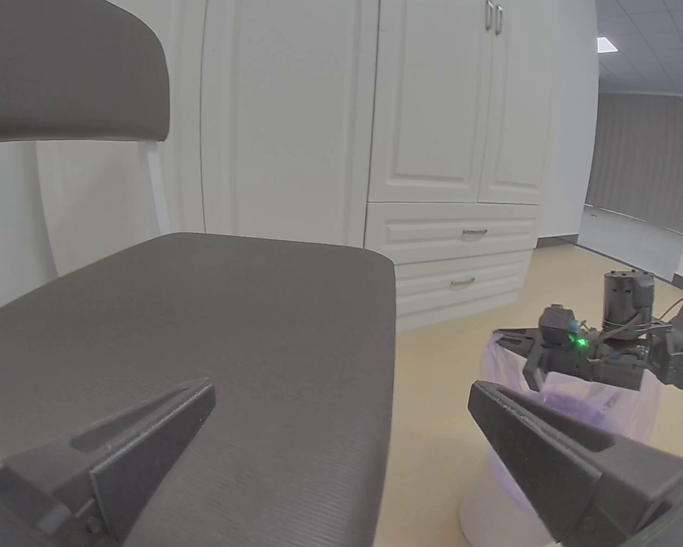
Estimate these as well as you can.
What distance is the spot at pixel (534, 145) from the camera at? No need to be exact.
approximately 84 cm

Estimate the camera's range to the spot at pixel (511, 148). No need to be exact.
approximately 80 cm

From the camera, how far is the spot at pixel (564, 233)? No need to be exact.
approximately 201 cm

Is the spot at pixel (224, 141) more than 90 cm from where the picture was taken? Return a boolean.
false

